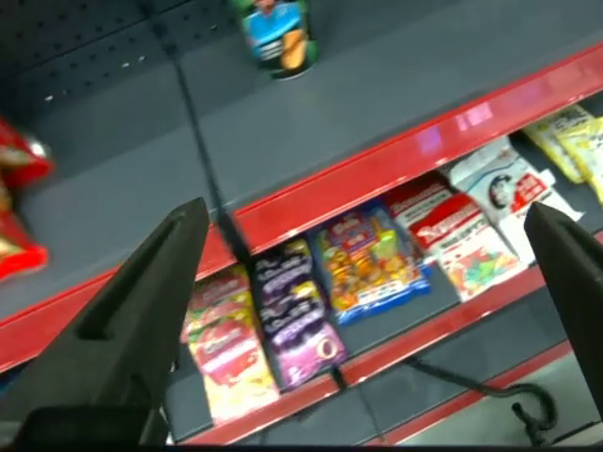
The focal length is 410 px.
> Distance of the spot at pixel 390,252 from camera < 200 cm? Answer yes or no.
Yes.
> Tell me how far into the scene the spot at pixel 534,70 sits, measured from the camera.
Approx. 34.2 cm.
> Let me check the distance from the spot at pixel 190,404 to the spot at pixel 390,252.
Approx. 42.5 cm.
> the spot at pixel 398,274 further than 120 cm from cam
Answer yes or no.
No.
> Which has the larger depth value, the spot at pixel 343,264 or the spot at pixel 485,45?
The spot at pixel 343,264.
